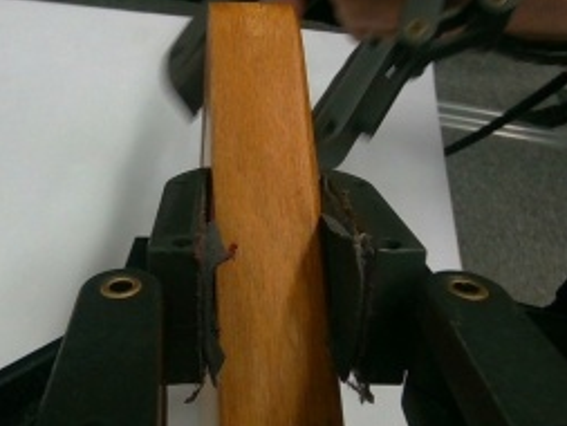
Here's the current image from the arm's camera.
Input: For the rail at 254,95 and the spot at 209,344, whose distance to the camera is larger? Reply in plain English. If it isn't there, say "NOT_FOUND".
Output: The rail at 254,95 is farther.
